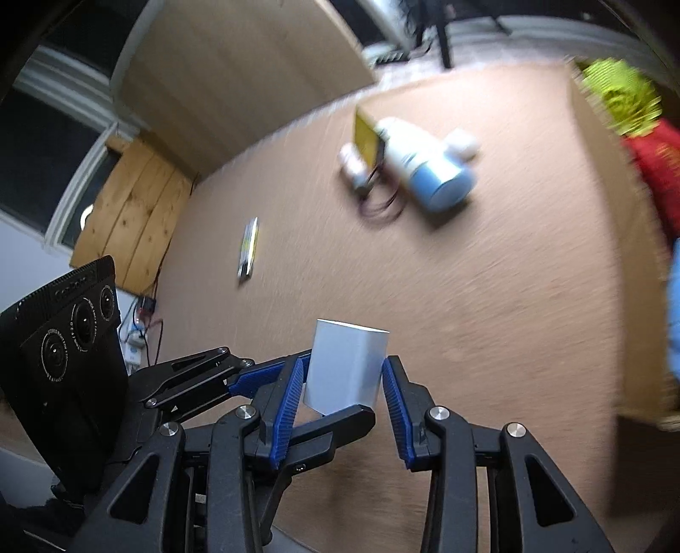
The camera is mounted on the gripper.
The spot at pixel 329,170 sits 258 mm from the camera.
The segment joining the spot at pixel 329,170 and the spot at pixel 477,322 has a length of 213 mm.
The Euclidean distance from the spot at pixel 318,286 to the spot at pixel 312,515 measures 185 mm.
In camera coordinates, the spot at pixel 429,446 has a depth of 65 mm.
